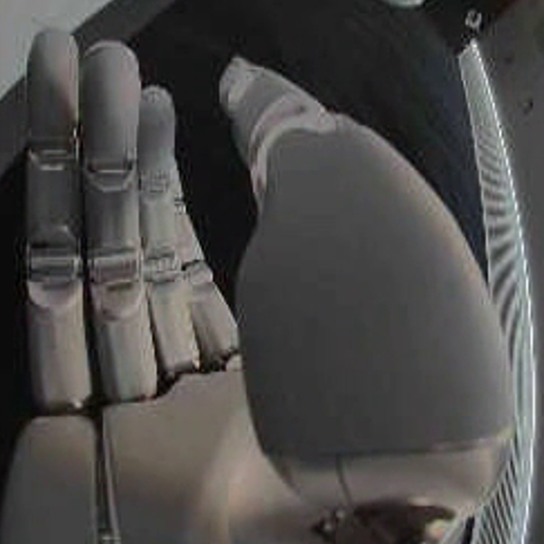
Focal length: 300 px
The spot at pixel 354,92 — depth? Answer in a sentence.
Answer: The distance between the lens and the spot at pixel 354,92 is 116 centimetres.
Which one is deeper in the image, the spot at pixel 498,115 or the spot at pixel 455,1? Answer in a sentence.
Answer: Between the spot at pixel 455,1 and the spot at pixel 498,115, the object deeper in the scene is the spot at pixel 455,1.
How far from the camera would you say the spot at pixel 460,70 is? Answer in a sentence.
Answer: The spot at pixel 460,70 sits 211 centimetres from the camera.
Along the viewing direction, how far away is the spot at pixel 524,173? Answer in a sentence.
Answer: The spot at pixel 524,173 has a depth from the camera of 138 centimetres.
What's the camera's distance to the spot at pixel 509,151? Answer in a sentence.
Answer: Seen from the camera, the spot at pixel 509,151 lies at a depth of 152 centimetres.
Looking at this photo, what's the depth of the spot at pixel 395,97? Answer in a sentence.
Answer: The estimated depth of the spot at pixel 395,97 from the camera is 134 centimetres.
